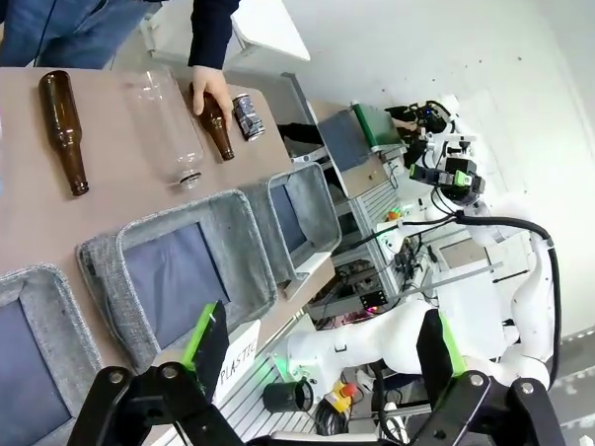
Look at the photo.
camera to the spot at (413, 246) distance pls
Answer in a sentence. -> I'd estimate 255.2 cm.
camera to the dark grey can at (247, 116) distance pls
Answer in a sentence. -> I'd estimate 84.8 cm.
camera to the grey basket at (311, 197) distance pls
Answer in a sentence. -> I'd estimate 95.1 cm.
